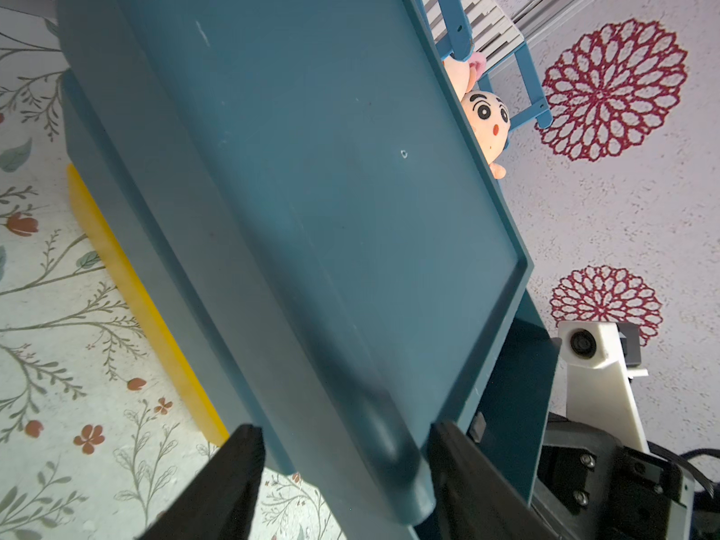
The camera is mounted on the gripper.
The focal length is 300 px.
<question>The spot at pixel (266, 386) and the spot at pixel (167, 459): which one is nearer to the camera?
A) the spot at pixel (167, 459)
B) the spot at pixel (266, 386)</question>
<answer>B) the spot at pixel (266, 386)</answer>
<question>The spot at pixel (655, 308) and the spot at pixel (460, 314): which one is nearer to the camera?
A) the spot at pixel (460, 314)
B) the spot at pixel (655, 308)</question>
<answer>A) the spot at pixel (460, 314)</answer>
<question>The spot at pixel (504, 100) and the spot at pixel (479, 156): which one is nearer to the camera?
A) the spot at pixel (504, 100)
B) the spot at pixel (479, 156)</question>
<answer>B) the spot at pixel (479, 156)</answer>
